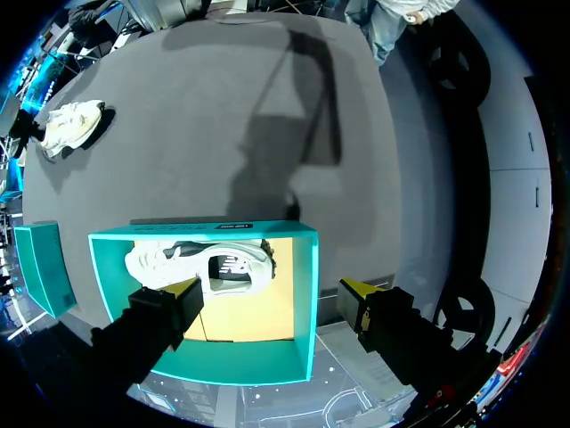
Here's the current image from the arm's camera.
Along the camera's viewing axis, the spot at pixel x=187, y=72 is 316 mm out.
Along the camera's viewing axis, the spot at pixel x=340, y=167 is 371 mm out.
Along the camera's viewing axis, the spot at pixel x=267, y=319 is 372 mm out.
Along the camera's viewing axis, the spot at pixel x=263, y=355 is 327 mm out.
